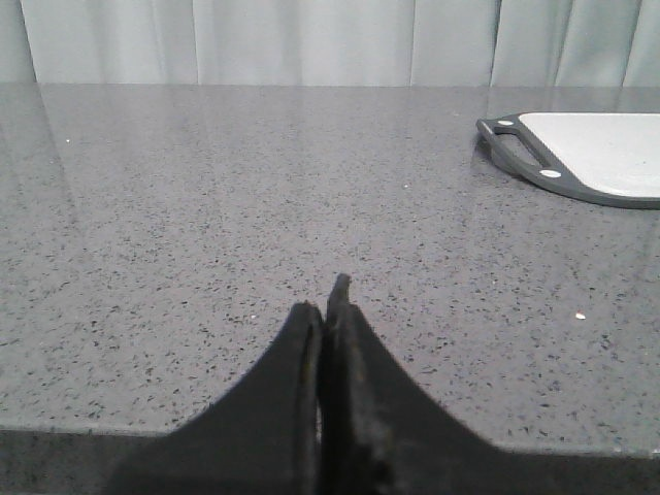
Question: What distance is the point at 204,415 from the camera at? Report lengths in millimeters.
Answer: About 71 mm

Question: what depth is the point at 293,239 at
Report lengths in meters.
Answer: About 0.319 m

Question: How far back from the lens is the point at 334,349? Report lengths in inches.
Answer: About 4.3 in

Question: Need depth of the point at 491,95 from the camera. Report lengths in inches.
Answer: About 26.9 in

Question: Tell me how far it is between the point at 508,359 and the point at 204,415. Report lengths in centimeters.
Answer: About 17.9 cm

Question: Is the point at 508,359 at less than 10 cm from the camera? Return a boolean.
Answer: False

